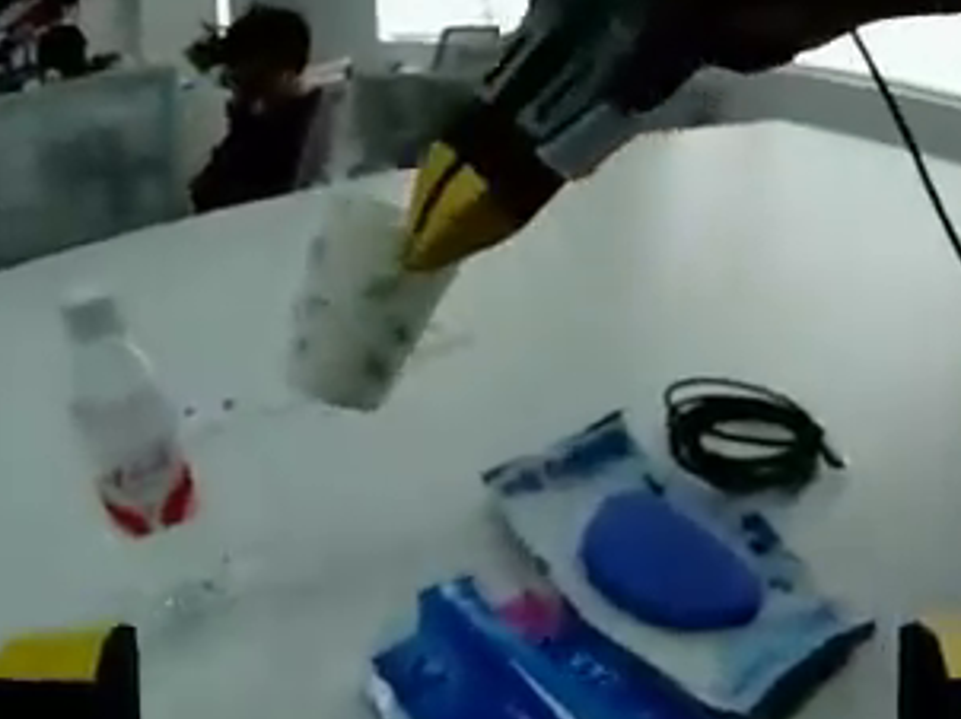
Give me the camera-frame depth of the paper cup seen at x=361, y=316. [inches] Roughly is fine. about 11 in
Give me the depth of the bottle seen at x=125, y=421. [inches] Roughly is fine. about 10 in
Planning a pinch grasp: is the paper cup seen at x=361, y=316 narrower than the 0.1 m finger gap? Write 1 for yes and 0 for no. 1
